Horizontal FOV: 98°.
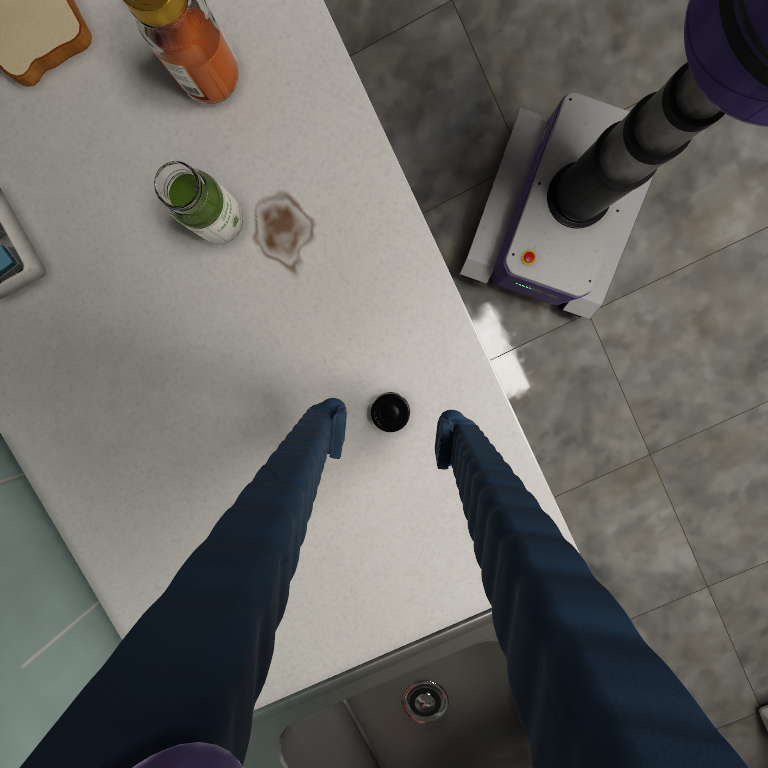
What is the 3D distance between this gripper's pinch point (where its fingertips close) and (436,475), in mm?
168

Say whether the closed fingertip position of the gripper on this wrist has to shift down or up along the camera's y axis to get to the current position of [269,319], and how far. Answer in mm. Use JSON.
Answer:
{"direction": "up", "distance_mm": 124}

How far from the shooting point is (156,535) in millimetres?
452

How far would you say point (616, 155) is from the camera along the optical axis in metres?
0.772

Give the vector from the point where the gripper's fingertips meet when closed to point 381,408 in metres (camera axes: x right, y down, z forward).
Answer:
(-0.009, -0.012, 0.118)

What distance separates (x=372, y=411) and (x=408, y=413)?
45 mm

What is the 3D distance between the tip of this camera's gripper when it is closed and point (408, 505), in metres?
0.185

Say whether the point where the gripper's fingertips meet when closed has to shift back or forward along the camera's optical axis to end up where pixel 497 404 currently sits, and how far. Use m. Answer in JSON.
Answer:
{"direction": "forward", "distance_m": 0.126}

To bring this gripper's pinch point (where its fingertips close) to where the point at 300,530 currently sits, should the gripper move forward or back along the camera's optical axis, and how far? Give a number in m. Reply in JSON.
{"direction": "back", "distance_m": 0.176}

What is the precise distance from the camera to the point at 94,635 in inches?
17.28

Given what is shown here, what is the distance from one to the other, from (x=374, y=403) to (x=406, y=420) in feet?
0.148

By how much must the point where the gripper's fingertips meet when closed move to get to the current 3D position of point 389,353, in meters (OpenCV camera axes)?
(0.001, -0.081, 0.123)

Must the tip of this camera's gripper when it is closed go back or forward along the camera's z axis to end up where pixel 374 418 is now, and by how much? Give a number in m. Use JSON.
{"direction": "forward", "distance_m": 0.118}

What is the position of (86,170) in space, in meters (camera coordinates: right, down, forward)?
(-0.366, -0.263, 0.411)

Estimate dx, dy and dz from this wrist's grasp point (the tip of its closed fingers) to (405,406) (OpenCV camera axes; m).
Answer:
(0.021, -0.015, 0.115)

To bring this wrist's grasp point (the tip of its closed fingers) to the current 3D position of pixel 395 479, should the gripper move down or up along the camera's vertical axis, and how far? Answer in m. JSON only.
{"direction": "down", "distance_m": 0.082}

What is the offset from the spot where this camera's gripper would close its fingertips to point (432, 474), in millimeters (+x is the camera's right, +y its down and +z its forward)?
(57, 75, 136)

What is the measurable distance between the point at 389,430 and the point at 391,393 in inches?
1.83

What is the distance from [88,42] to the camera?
1.297ft

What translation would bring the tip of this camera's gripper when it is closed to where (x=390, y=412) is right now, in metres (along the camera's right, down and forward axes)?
(0.002, -0.007, 0.117)
